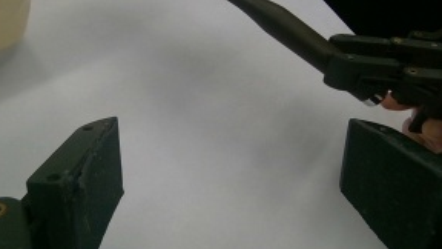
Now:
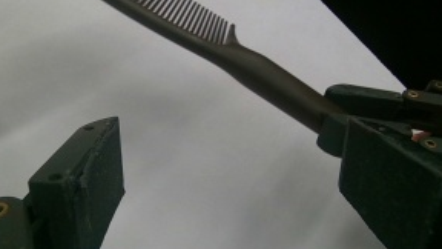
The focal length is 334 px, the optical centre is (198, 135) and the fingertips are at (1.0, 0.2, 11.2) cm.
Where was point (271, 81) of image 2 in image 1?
[288, 27]
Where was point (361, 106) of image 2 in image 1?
[358, 49]
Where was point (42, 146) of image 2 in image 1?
[81, 91]
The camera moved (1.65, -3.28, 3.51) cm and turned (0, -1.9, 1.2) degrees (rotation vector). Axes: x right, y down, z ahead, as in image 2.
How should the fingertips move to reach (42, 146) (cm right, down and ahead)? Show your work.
Same point in image 1: (81, 91)
Lens distortion: small
Corrected for the turn = (81, 91) rotated by (0, 1.9, -1.2) degrees = (92, 94)
Parallax in y = 94 - 146 = -52 px
Pixels from centre = 94 - 135 = -41 px
Depth = (focal length * move down - pixels from centre * move ahead) / parallax = (334 * (-3.28) - (-41) * 3.51) / (-52) = (-1095.52 - (-143.91)) / (-52) = -951.61 / (-52) = 18.3 cm
Right of the camera = (x - centre x) * depth / focal length = (42 - 198) * 18.3 / 334 = -8.5 cm
Down from the camera = (y - centre y) * depth / focal length = (146 - 135) * 18.3 / 334 = 0.6 cm
Offset = (right, down, depth) - fingertips = (-8.5, 0.6, 18.3) - (1.0, 0.2, 11.2) = (-9.5, 0.4, 7.1) cm
Between the fingers? no
